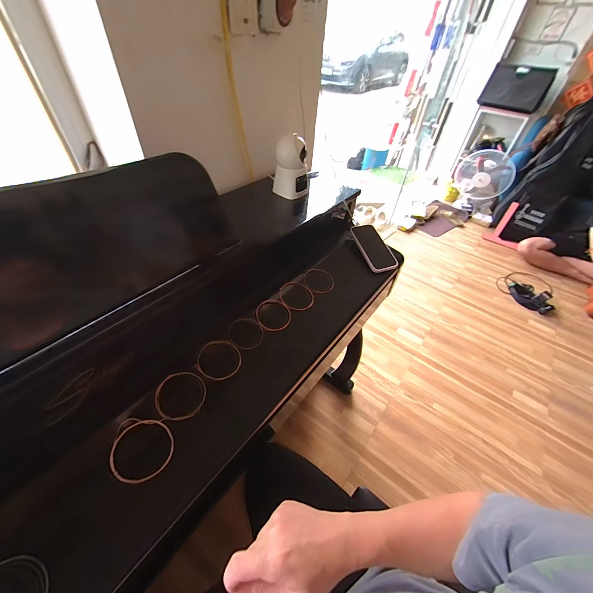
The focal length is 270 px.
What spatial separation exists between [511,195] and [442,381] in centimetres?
157.6

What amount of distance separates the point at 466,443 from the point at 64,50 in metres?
1.669

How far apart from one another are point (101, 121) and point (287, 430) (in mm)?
1111

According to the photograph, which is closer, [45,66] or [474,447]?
[45,66]

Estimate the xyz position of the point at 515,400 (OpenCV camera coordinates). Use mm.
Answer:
(1026, 484, 1265)

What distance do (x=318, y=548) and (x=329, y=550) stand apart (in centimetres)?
1.4

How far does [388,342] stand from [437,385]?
29.6 cm

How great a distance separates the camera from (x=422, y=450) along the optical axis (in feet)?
3.659

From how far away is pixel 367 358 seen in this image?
1378 millimetres

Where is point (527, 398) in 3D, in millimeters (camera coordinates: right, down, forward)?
(1086, 480, 1270)

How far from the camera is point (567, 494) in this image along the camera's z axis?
1029 millimetres

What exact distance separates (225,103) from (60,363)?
583mm

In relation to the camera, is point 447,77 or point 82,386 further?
point 447,77

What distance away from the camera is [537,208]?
5.911 ft

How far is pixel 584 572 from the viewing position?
17.4cm

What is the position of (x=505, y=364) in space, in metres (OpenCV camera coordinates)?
(1.070, 0.349, 1.385)

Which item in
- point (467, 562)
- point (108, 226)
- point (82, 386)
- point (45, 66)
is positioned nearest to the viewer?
point (467, 562)

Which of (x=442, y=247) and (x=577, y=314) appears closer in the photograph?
(x=577, y=314)

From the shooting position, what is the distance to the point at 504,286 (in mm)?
1713

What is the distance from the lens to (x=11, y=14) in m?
0.439

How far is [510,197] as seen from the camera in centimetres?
201.8

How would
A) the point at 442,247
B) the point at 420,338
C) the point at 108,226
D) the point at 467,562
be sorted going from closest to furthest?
the point at 467,562 < the point at 108,226 < the point at 420,338 < the point at 442,247

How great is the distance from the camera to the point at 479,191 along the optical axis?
2.212 meters
